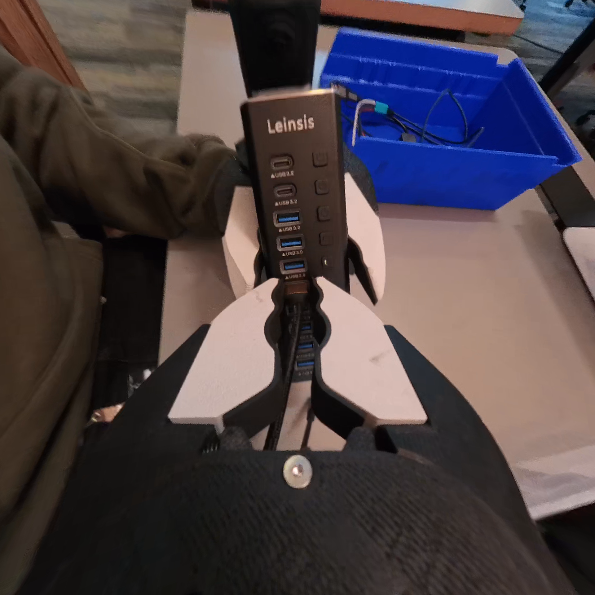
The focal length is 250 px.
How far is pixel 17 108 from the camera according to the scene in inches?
9.08

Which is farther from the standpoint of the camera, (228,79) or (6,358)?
(228,79)

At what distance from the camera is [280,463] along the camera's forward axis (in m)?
0.051

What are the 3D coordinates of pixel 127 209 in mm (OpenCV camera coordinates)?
(-182, -94, 268)

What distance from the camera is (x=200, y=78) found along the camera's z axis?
41.7 cm

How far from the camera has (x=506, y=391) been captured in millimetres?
288

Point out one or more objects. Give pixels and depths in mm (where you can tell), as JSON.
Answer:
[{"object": "white table", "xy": [451, 322], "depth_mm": 312}, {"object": "black USB hub", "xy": [291, 190], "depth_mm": 129}, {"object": "blue bin", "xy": [467, 167], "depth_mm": 302}, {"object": "USB plug", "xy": [294, 287], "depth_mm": 140}, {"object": "black braided cable", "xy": [289, 377]}, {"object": "olive sleeve", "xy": [129, 180], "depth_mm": 253}]

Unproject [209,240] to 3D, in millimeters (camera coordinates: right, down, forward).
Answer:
(-108, -70, 306)

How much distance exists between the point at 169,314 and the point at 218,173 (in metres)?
0.153

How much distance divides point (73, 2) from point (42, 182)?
2630 mm

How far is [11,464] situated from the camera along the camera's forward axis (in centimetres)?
18.1

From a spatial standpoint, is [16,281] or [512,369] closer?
[16,281]

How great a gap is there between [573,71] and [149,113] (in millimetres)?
2791

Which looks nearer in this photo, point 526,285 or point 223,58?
point 526,285

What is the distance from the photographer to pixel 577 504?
160mm

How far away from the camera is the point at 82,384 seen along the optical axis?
0.233 metres

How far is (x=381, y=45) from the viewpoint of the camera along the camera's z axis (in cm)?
35.0

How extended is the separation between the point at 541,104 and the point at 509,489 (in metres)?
0.506
